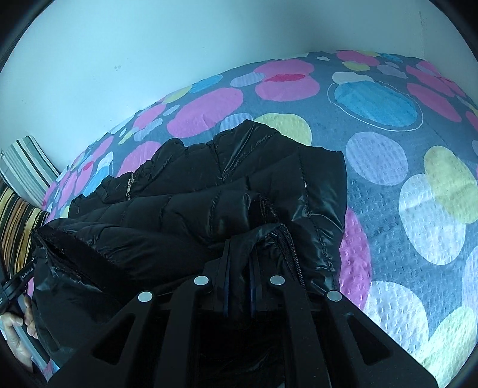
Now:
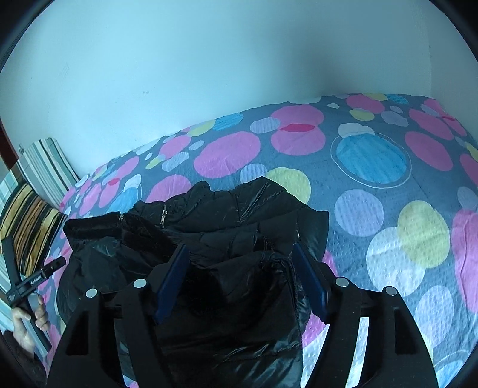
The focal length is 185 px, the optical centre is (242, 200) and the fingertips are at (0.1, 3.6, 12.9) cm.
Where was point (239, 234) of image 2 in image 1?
[223, 194]
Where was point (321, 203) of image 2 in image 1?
[328, 147]
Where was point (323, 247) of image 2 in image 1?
[343, 200]
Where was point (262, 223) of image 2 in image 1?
[252, 176]
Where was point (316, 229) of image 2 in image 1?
[330, 175]
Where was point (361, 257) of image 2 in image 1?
[393, 212]
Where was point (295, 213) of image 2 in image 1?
[297, 155]
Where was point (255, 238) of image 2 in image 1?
[249, 200]
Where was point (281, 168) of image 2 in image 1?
[271, 114]
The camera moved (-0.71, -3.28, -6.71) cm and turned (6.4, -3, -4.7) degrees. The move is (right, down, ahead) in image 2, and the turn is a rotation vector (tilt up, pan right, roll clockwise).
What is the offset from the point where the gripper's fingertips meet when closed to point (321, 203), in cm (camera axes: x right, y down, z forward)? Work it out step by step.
In image 1: (328, 147)
Lens distortion: too large to triangulate
Estimated depth ≈ 24.3 cm
Right of the camera ≈ 11.3 cm
Down from the camera ≈ 0.4 cm
From the fingertips = (right, down, depth) - fingertips = (11.3, 0.4, 24.3) - (0.1, 3.6, 12.9) = (11.2, -3.2, 11.4) cm
Between the fingers? no
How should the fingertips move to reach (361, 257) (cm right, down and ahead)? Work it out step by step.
In image 1: (393, 212)
Lens distortion: too large to triangulate
Estimated depth ≈ 17.4 cm
Right of the camera ≈ 13.9 cm
Down from the camera ≈ 6.6 cm
From the fingertips = (right, down, depth) - fingertips = (13.9, 6.6, 17.4) - (0.1, 3.6, 12.9) = (13.8, 3.0, 4.5) cm
Between the fingers? no
